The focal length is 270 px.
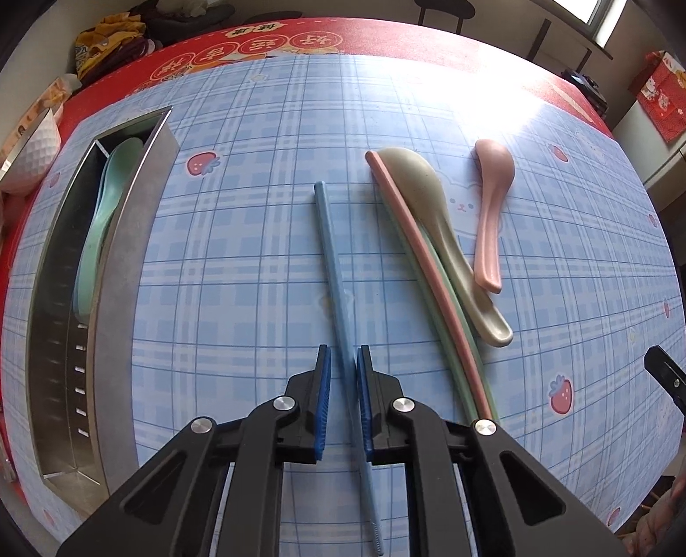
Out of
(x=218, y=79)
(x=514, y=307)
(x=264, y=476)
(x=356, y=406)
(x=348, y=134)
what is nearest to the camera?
(x=264, y=476)

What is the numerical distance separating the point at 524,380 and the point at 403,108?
23.0 centimetres

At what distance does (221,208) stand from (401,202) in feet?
0.366

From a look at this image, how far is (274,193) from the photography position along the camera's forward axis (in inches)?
6.37

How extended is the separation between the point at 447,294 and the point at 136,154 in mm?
238

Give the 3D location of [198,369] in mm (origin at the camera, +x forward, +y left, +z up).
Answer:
(124, 77, -48)

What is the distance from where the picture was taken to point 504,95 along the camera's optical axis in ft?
0.772

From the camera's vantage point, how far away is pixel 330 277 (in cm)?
14.3

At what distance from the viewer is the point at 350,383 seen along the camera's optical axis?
12.5 centimetres

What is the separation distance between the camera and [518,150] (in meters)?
0.195

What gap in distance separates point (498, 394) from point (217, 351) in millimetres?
157

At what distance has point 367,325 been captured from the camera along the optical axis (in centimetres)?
13.7

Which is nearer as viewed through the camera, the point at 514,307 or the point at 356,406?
the point at 356,406

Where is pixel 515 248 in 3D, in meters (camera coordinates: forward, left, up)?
(0.157, -0.118, 0.021)

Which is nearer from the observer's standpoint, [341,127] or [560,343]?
[560,343]

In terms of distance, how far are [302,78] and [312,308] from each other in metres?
0.229

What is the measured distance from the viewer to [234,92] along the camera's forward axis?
205mm

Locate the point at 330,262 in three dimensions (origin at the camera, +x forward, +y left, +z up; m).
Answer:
(0.145, 0.006, 0.009)

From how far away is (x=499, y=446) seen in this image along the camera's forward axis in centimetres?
5.4

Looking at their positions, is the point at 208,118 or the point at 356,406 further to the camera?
the point at 208,118

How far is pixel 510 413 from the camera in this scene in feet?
0.397

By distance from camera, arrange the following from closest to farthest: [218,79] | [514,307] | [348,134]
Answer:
[514,307]
[348,134]
[218,79]

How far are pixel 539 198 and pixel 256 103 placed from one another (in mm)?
259
